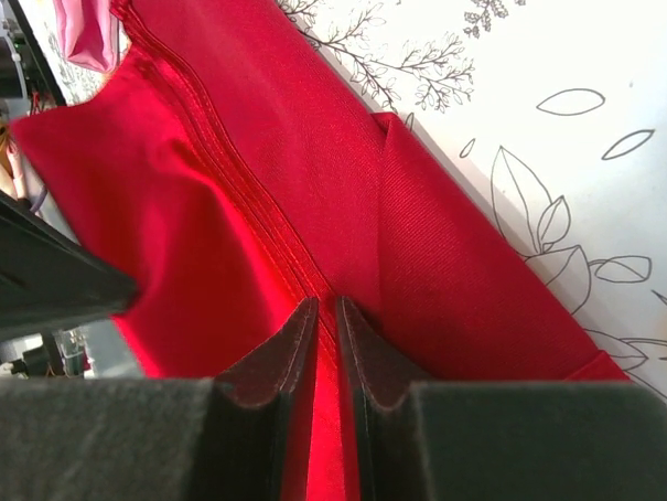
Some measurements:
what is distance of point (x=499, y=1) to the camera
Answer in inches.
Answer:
Depth: 3.6 inches.
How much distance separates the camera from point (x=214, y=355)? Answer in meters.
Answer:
Estimated at 0.167 meters.
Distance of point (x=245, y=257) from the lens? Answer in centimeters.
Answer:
The depth is 17.4 centimeters.
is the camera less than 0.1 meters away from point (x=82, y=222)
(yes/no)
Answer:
No
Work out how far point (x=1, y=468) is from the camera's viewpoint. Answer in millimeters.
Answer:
About 30 millimeters from the camera.
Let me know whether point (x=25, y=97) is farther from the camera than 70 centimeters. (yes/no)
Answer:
No
